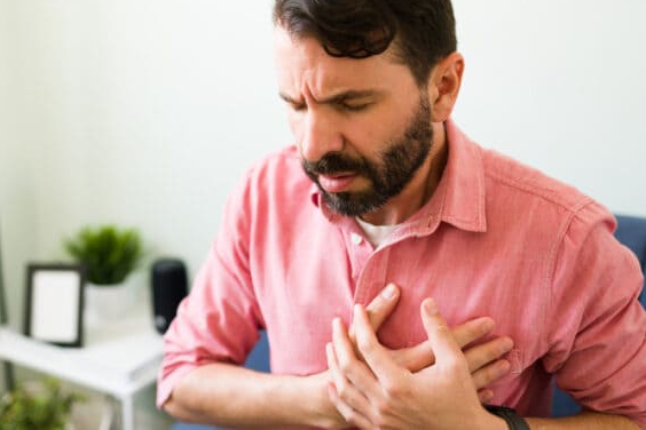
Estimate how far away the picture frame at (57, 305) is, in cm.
196.2
